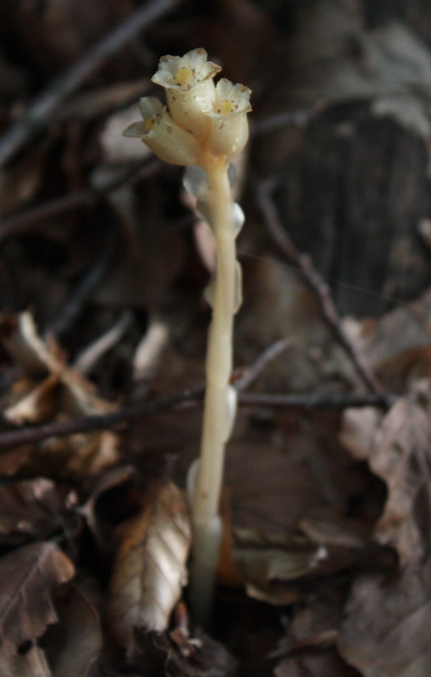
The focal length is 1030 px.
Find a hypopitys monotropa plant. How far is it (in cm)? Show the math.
Pixel: (208, 159)
Opposite edges: (196, 49), (208, 612)
Size in the image = √((208 − 196)² + (612 − 49)²) = 563 px
Real size ≈ 13.0 cm
Distance = focal length × real size / size in the image = 1030 × 13.0 / 563 = 23.8 cm
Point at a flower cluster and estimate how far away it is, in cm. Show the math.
Pixel: (192, 112)
Opposite edges: (123, 132), (250, 93)
Size in the image = √((250 − 123)² + (132 − 93)²) = 133 px
Real size ≈ 2.9 cm
Distance = focal length × real size / size in the image = 1030 × 2.9 / 133 = 22.5 cm
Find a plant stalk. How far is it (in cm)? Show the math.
Pixel: (213, 394)
Opposite edges: (203, 621), (223, 161)
Size in the image = √((223 − 203)² + (621 − 161)²) = 460 px
Real size ≈ 11.6 cm
Distance = focal length × real size / size in the image = 1030 × 11.6 / 460 = 26.0 cm
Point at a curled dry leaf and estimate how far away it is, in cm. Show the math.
Pixel: (151, 566)
Opposite edges: (125, 646), (174, 485)
Size in the image = √((174 − 125)² + (646 − 485)²) = 168 px
Real size ≈ 4.3 cm
Distance = focal length × real size / size in the image = 1030 × 4.3 / 168 = 26.4 cm
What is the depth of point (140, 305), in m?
0.392
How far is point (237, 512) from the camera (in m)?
0.307
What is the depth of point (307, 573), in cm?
28.3
